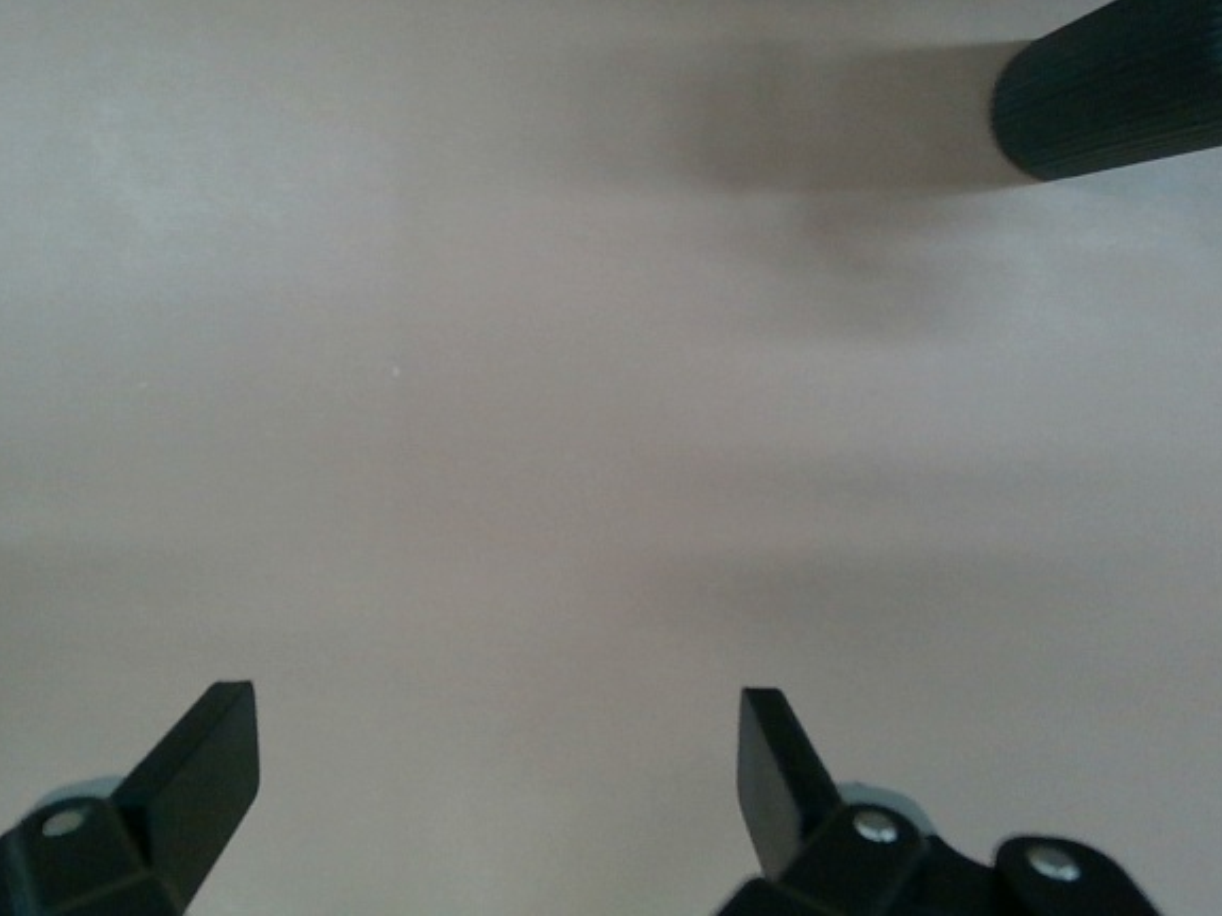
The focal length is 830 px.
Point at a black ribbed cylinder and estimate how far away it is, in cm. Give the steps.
Position in the image: (1129, 86)
Opposite edges: (1107, 8), (1139, 160)
Size in pixels = sqrt((1139 - 1107)**2 + (160 - 8)**2) = 155 px
Actual size ~ 8.7 cm
Distance = focal length * actual size / size in pixels = 830 * 8.7 / 155 = 46.6 cm
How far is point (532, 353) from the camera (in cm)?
57.0
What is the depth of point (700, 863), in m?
0.63
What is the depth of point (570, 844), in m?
0.62
